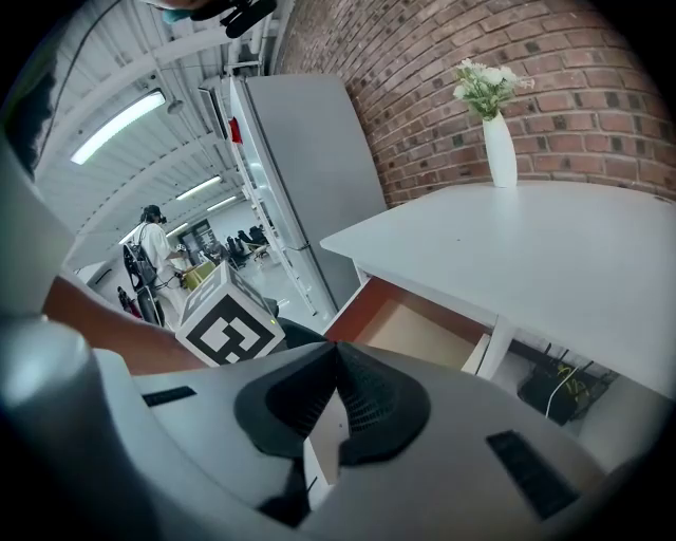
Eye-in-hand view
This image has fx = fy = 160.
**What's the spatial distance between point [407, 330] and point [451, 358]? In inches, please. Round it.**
~5 in.

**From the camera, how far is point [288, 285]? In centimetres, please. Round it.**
~232 cm.

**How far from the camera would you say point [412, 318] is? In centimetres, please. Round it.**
~36 cm.

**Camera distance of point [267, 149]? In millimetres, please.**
~527 mm.

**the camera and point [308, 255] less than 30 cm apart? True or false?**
False.

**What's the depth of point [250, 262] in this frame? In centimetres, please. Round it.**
~460 cm.

